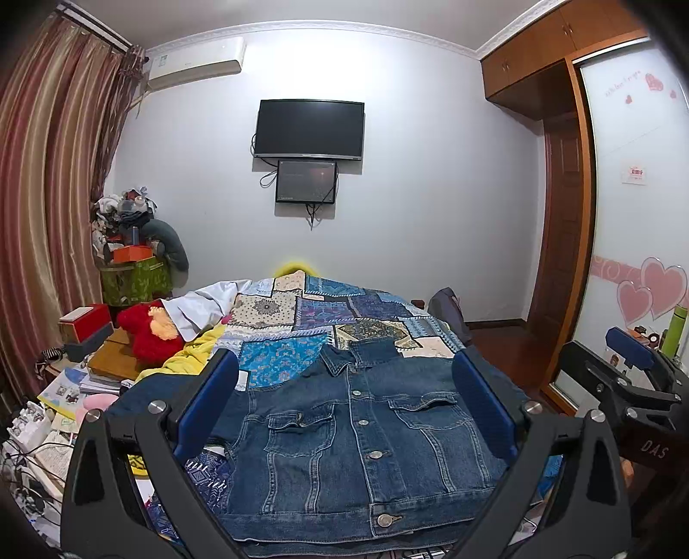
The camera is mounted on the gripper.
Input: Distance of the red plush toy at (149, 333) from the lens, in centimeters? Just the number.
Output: 62.6
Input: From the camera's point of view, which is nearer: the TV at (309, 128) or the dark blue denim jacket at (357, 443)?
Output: dark blue denim jacket
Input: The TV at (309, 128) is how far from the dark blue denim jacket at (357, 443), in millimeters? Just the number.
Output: 1806
